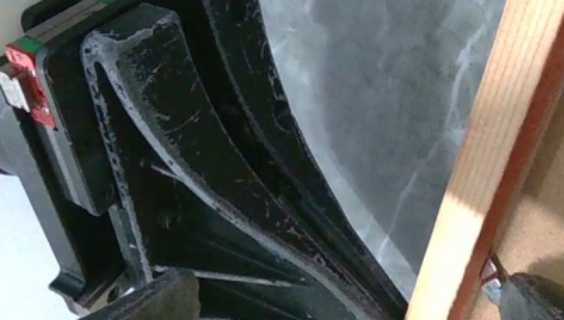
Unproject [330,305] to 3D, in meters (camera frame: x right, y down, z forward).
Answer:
(0.015, 0.044, 0.182)

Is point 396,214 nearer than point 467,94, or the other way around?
point 467,94

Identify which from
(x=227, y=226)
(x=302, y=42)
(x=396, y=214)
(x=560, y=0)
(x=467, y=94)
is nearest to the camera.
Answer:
(x=560, y=0)

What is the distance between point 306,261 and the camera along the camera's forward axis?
0.559 feet

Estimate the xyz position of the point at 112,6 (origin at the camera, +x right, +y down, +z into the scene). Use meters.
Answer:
(-0.038, -0.035, 0.151)

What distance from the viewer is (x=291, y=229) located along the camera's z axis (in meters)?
0.17

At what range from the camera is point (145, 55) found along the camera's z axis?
0.14m

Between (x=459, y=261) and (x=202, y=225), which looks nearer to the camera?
(x=459, y=261)

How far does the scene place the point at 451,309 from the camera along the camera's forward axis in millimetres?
159

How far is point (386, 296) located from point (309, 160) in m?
0.05

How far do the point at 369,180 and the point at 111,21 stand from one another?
0.345ft

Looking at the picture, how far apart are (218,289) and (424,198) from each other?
7.3 cm

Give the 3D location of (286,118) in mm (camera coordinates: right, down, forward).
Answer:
(2, -12, 179)

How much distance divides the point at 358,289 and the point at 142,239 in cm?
6.4

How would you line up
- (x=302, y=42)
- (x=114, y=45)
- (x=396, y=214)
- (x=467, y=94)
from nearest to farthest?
(x=114, y=45), (x=467, y=94), (x=396, y=214), (x=302, y=42)

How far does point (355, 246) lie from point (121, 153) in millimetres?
70

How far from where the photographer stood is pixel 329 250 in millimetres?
175

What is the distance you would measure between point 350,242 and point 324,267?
12mm

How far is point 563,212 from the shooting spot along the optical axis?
12.4 cm

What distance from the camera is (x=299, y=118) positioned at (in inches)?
10.06

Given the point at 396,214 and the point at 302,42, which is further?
the point at 302,42

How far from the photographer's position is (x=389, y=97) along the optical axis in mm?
193

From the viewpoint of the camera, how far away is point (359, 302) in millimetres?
175
